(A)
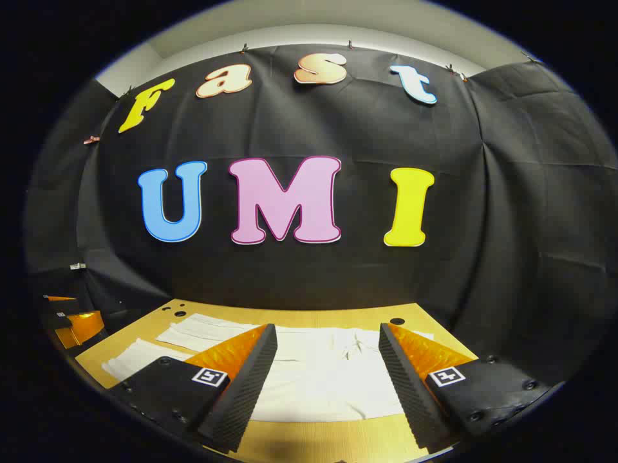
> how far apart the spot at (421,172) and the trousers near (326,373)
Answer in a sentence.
The straight-line distance between the spot at (421,172) and the trousers near (326,373) is 77.0 cm.
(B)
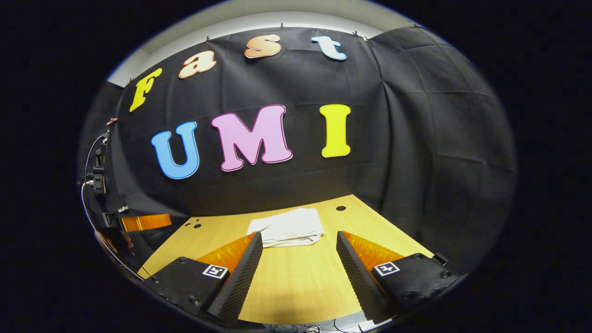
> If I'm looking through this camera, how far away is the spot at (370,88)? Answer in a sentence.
Along the camera's viewing axis, the spot at (370,88) is 61.9 cm out.
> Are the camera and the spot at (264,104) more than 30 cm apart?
Yes.
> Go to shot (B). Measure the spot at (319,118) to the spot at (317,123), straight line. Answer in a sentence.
Going straight from the spot at (319,118) to the spot at (317,123) covers 3.0 cm.
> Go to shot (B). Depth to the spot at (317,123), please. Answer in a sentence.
The range from the camera to the spot at (317,123) is 63.3 cm.
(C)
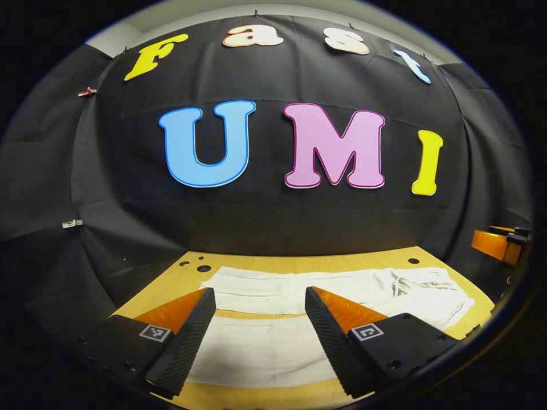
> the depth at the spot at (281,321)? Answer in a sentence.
The camera is separated from the spot at (281,321) by 35.0 cm.
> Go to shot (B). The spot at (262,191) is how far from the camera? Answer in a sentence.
From where the picture was taken, the spot at (262,191) is about 68.8 cm away.
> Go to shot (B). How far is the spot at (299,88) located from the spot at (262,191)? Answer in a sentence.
Measured in 3D, the distance from the spot at (299,88) to the spot at (262,191) is 56.7 cm.
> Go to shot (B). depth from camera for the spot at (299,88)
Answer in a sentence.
Along the camera's viewing axis, the spot at (299,88) is 56.5 cm out.
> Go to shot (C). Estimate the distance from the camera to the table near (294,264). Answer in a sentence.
Measured from the camera, the table near (294,264) is 64.1 cm away.
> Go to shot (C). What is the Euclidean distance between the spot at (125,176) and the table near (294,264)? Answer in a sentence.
The straight-line distance between the spot at (125,176) and the table near (294,264) is 78.8 cm.
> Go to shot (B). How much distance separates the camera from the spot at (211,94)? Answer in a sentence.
The camera is separated from the spot at (211,94) by 49.3 cm.
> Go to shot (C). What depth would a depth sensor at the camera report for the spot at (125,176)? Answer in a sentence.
The spot at (125,176) has a depth from the camera of 55.6 cm.
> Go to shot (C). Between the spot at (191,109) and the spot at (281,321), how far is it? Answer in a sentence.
The distance separating the spot at (281,321) and the spot at (191,109) is roughly 76.1 cm.
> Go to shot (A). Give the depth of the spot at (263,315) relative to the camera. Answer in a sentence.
The z-distance from the camera to the spot at (263,315) is 71.3 cm.
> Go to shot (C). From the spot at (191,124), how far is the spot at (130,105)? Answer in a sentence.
The distance from the spot at (191,124) to the spot at (130,105) is 36.5 cm.
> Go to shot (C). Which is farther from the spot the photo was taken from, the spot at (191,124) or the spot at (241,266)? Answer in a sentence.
Depth comparison of the spot at (191,124) and the spot at (241,266): the farther is the spot at (241,266).
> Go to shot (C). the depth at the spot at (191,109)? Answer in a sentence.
The camera sees the spot at (191,109) at a depth of 49.4 cm.
